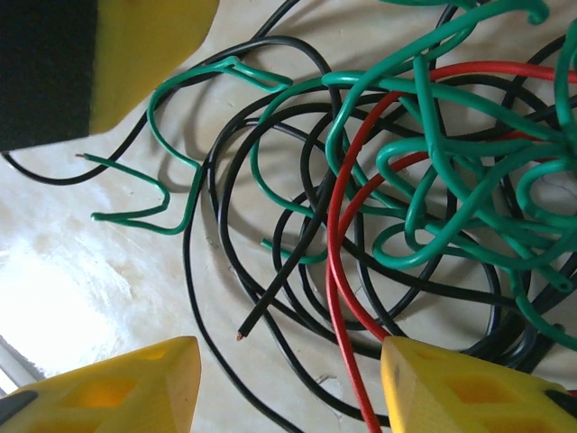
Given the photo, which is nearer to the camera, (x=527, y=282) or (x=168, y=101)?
(x=527, y=282)

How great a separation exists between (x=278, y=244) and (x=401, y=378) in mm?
75

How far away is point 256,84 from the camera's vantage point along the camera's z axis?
5.76 inches

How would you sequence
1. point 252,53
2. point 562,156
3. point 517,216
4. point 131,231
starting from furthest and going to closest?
1. point 131,231
2. point 252,53
3. point 517,216
4. point 562,156

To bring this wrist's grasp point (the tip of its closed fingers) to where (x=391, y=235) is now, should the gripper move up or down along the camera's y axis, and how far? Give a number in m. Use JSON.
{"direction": "up", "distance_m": 0.030}

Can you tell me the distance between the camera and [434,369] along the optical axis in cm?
7.2

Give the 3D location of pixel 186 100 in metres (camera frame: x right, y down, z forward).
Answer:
(-0.047, -0.054, 0.160)

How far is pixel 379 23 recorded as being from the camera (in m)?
0.13

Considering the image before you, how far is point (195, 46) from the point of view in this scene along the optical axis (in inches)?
3.17

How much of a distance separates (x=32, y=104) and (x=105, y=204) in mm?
131

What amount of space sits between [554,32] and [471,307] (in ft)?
0.31

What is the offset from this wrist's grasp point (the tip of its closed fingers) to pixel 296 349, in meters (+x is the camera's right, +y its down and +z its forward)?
(0.002, 0.019, 0.055)

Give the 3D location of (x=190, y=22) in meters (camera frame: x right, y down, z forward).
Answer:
(-0.020, -0.040, 0.071)

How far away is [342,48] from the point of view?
5.37 inches

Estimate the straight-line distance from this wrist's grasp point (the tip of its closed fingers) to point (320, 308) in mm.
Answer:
49

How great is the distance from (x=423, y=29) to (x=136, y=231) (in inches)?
5.93

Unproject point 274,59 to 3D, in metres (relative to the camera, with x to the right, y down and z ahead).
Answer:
(-0.006, -0.066, 0.146)

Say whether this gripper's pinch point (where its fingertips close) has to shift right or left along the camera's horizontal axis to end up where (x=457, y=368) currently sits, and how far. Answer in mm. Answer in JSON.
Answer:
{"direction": "right", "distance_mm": 34}

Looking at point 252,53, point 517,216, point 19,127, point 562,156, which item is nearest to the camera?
point 19,127

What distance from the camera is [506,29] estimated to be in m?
0.12

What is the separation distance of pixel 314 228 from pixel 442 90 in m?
0.06

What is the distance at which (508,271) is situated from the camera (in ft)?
0.37

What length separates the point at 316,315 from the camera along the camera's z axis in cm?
14.5

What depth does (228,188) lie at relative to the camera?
0.481 ft

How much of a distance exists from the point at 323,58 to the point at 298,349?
4.59 inches

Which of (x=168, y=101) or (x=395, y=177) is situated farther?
(x=168, y=101)

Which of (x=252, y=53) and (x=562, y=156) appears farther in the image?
(x=252, y=53)
